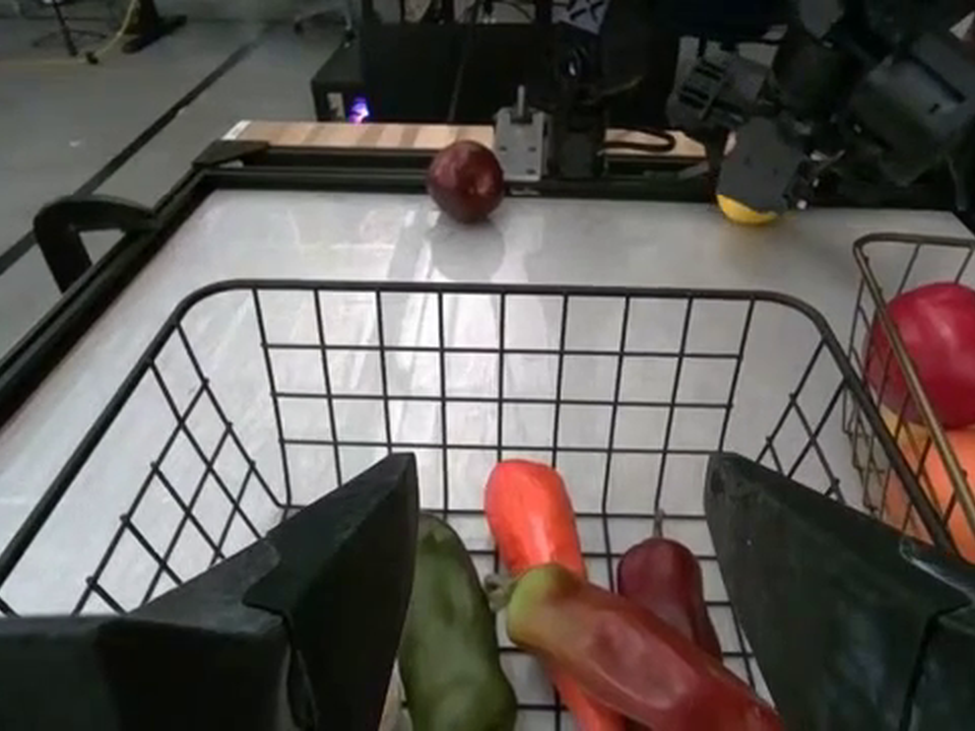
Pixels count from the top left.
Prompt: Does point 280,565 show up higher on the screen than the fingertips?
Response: No.

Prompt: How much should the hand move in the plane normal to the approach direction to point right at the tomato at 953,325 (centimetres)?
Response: 21 centimetres to the right / 3 centimetres down.

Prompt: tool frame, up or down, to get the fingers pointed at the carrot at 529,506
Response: Down.

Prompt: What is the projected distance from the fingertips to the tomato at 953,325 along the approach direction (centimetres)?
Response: Approx. 21 centimetres.

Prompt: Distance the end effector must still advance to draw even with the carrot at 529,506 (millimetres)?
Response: Approx. 172 millimetres.

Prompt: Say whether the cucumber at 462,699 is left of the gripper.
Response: Yes.

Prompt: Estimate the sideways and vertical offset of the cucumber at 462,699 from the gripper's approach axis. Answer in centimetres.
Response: 3 centimetres to the left / 14 centimetres down.

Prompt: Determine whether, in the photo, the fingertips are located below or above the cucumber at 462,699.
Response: Above.

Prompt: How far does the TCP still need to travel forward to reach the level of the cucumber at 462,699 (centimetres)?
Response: Approx. 9 centimetres.

